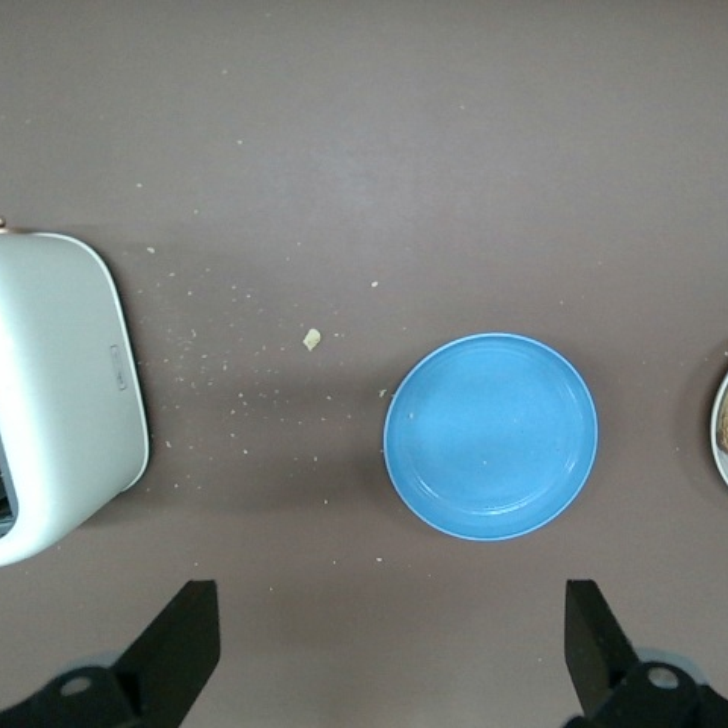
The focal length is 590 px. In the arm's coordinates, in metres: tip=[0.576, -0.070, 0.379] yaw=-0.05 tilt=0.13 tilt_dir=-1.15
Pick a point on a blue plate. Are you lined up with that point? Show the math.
Blue plate: pixel (492, 420)
Spot straight below the gripper: (394, 352)
Gap right in the picture ~ 0.090 m
Gap up in the picture ~ -0.067 m
Picture right, in the arm's axes = (cos(yaw), sin(yaw)) = (cos(-0.05), sin(-0.05)) = (0.999, -0.050)
Picture up, in the arm's axes = (-sin(yaw), cos(yaw)) = (0.050, 0.999)
Move = gap right * picture right + gap up * picture up = 0.090 * (0.999, -0.050) + (-0.067) * (0.050, 0.999) = (0.087, -0.071) m
New position = tip + move = (0.576, -0.070) + (0.087, -0.071) = (0.663, -0.141) m
Distance to move = sqrt(0.087**2 + (-0.071)**2) = 0.112 m
Lined up (within 0.02 m)? 0.112 >= 0.02, so no
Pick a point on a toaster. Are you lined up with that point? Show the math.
Toaster: pixel (47, 439)
Spot straight below the gripper: (394, 352)
Gap right in the picture ~ -0.227 m
Gap up in the picture ~ -0.023 m
Picture right, in the arm's axes = (cos(yaw), sin(yaw)) = (cos(-0.05), sin(-0.05)) = (0.999, -0.050)
Picture up, in the arm's axes = (-sin(yaw), cos(yaw)) = (0.050, 0.999)
Move = gap right * picture right + gap up * picture up = -0.227 * (0.999, -0.050) + (-0.023) * (0.050, 0.999) = (-0.228, -0.012) m
New position = tip + move = (0.576, -0.070) + (-0.228, -0.012) = (0.348, -0.082) m
Distance to move = sqrt((-0.228)**2 + (-0.012)**2) = 0.228 m
Lined up (within 0.02 m)? 0.228 >= 0.02, so no
